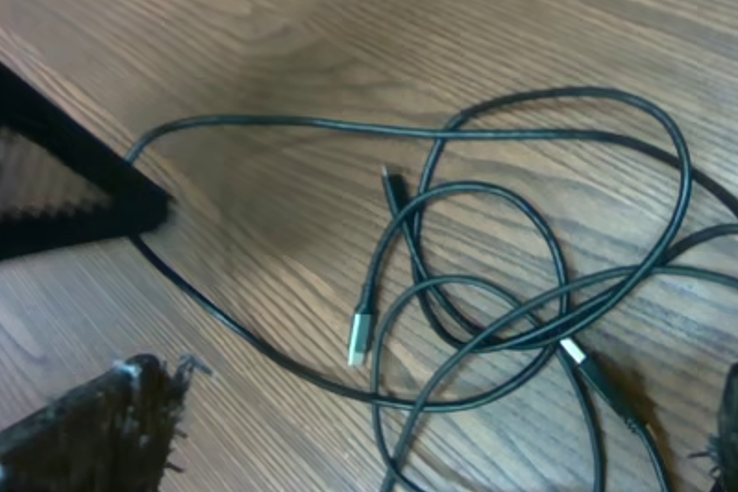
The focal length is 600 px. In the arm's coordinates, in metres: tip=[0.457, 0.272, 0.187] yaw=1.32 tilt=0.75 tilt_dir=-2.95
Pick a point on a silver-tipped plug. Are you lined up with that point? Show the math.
Silver-tipped plug: pixel (363, 320)
Going straight down, the gripper lands at: (618, 343)
Gap right in the image ≈ -0.130 m
Gap up in the image ≈ 0.009 m
Image right, in the arm's axes = (cos(yaw), sin(yaw)) = (cos(1.32), sin(1.32)) = (0.248, 0.969)
Image up, in the arm's axes = (-sin(yaw), cos(yaw)) = (-0.969, 0.248)
Move = gap right × image right + gap up × image up = -0.130 × (0.248, 0.969) + 0.009 × (-0.969, 0.248) = (-0.041, -0.124) m
Target = tip + move = (0.457, 0.272) + (-0.041, -0.124) = (0.416, 0.148) m
Distance to move = √((-0.041)² + (-0.124)²) = 0.131 m
Lined up (within 0.02 m)? 0.131 ≥ 0.02, so no
